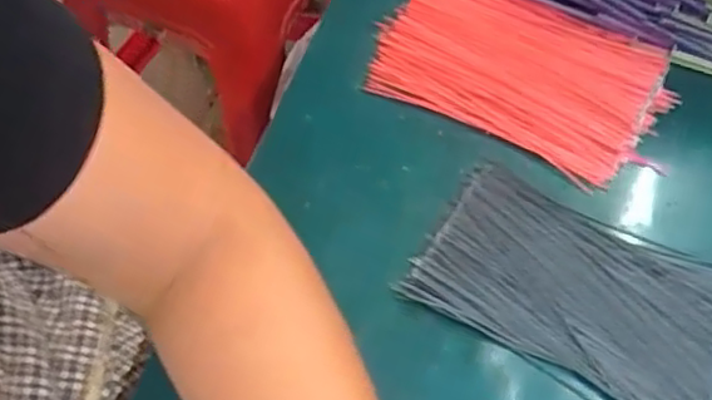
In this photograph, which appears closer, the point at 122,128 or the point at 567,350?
the point at 122,128

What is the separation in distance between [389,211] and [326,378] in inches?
7.30

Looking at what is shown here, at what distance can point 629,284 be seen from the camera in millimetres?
424

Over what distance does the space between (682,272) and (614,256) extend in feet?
0.131

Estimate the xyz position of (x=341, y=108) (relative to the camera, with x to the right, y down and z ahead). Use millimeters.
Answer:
(-9, -60, 507)

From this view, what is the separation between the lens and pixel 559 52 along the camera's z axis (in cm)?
51.1

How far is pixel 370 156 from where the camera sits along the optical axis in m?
0.490

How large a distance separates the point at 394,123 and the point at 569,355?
187mm

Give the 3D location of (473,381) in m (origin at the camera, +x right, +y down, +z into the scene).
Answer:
(0.064, 0.099, 0.412)

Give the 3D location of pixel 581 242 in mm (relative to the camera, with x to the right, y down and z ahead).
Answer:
(133, 25, 443)

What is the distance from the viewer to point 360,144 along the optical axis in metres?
0.495

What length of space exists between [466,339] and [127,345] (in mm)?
238

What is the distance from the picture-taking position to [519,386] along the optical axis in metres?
0.408

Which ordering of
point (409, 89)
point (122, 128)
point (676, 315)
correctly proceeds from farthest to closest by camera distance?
point (409, 89)
point (676, 315)
point (122, 128)

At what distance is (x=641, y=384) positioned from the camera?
404 millimetres

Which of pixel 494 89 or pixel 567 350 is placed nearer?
pixel 567 350

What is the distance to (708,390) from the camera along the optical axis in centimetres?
39.6

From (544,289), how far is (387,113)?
160 mm

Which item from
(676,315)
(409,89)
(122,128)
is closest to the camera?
(122,128)

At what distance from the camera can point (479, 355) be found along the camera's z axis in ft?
1.368

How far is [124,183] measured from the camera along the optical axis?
29.5cm

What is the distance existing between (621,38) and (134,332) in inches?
15.80
